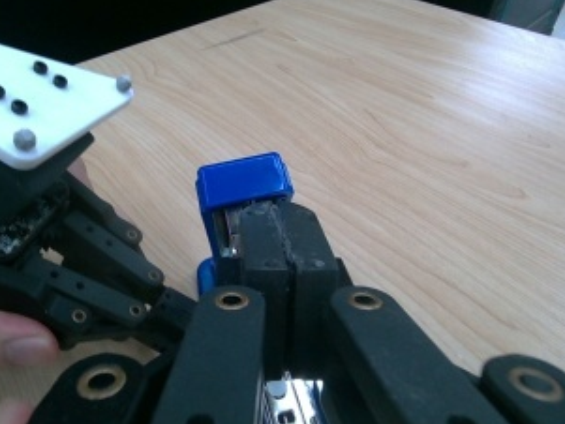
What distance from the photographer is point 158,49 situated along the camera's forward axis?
18.11 inches

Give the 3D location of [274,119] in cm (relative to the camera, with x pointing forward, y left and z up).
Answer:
(35.1, 0.7, 8.0)

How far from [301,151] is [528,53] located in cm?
27.4

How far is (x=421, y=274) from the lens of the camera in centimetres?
23.6

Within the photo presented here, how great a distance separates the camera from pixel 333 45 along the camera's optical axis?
0.453 m

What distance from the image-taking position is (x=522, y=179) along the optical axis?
0.293m

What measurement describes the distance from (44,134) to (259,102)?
0.280m

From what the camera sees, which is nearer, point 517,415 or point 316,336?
point 517,415

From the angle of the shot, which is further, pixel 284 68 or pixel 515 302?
pixel 284 68

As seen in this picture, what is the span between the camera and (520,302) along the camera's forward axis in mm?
224

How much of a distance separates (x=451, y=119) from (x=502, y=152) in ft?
0.167

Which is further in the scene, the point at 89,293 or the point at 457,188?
the point at 457,188

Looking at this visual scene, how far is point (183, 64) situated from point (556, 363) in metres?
0.398

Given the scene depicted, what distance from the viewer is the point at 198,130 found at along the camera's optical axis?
341 millimetres

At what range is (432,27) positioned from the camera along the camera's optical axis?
0.479m

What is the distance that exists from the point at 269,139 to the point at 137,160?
0.346 feet

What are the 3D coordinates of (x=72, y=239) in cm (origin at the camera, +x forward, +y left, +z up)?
(16.1, 8.7, -1.1)

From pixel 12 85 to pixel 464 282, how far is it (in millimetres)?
227

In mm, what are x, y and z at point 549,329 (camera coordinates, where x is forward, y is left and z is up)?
(213, -130, -58)

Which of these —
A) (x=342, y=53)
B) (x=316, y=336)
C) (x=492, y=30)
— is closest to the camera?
(x=316, y=336)

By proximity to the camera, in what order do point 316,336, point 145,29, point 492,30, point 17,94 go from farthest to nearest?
point 145,29
point 492,30
point 17,94
point 316,336

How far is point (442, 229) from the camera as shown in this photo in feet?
0.853

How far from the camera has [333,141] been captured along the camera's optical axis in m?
0.326
